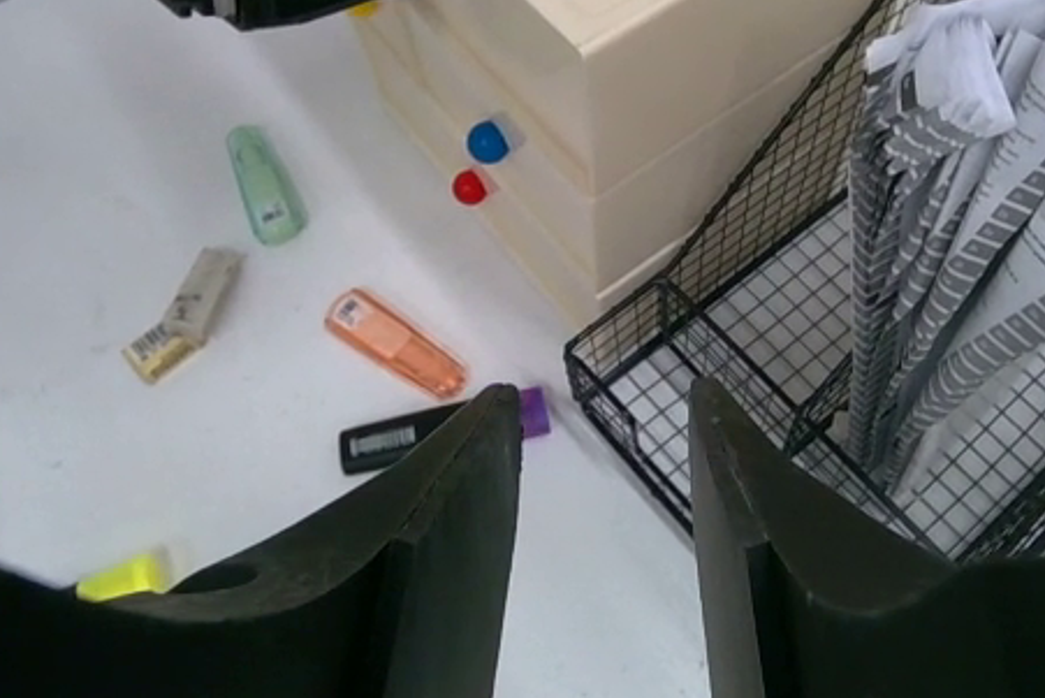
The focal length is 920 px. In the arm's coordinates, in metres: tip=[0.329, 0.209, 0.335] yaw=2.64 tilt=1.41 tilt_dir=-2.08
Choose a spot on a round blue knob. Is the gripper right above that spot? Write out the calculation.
Round blue knob: pixel (485, 137)
Where the gripper would land: (609, 676)
Error right in the picture ≈ -0.056 m
Error up in the picture ≈ 0.202 m
Picture right, in the arm's axes = (cos(yaw), sin(yaw)) = (cos(2.64), sin(2.64)) = (-0.877, 0.481)
Picture up, in the arm's axes = (-sin(yaw), cos(yaw)) = (-0.481, -0.877)
Move = error right × picture right + error up × picture up = -0.056 × (-0.877, 0.481) + 0.202 × (-0.481, -0.877) = (-0.048, -0.204) m
Goal = tip + move = (0.329, 0.209) + (-0.048, -0.204) = (0.281, 0.005) m
Length of the move = √((-0.048)² + (-0.204)²) = 0.210 m
Lined up (within 0.02 m)? 0.210 ≥ 0.02, so no
